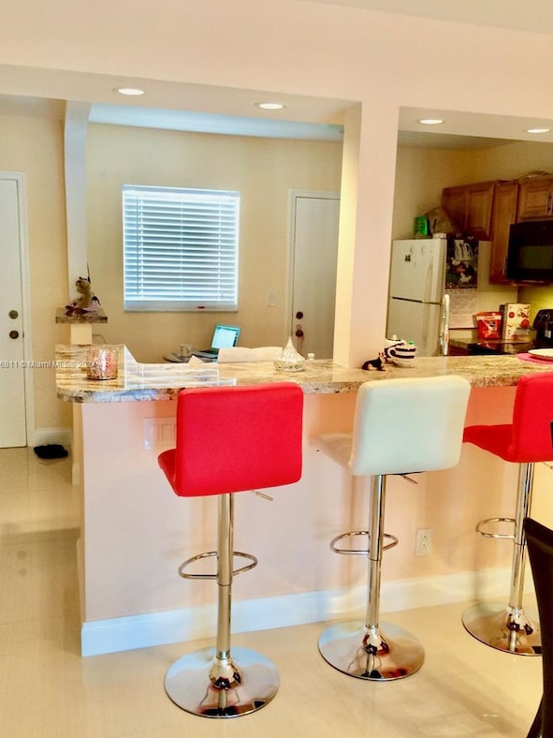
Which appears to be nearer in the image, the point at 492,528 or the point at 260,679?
the point at 260,679

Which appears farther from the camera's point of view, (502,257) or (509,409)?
(502,257)

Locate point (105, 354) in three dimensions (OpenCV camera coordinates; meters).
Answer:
(-0.61, -0.05, 2.26)

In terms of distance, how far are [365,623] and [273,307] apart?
3.31 m

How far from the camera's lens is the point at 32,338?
4.79 meters

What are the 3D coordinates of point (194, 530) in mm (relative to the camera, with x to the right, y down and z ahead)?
(-327, 641, 2524)

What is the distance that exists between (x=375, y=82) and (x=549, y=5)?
655 mm

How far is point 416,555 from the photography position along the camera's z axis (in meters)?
2.85

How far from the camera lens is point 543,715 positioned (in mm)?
1223

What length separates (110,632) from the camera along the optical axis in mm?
2451

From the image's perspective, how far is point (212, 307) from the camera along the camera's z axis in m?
5.26

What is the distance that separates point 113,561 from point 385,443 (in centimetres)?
114

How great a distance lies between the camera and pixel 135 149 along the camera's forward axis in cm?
487

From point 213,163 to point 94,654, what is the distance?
3817 millimetres

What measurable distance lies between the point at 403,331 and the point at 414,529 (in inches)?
112

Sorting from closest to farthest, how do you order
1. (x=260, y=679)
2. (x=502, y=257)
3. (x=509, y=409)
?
(x=260, y=679) → (x=509, y=409) → (x=502, y=257)

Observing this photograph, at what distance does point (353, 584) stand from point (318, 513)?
1.26ft

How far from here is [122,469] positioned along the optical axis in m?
2.39

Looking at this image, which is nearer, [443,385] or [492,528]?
[443,385]

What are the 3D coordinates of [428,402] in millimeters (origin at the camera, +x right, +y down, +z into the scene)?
(510, 112, 2138)

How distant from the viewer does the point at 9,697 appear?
2.20 m

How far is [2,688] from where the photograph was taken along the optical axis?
224 cm

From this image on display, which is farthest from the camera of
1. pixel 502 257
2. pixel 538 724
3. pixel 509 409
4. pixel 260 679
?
pixel 502 257
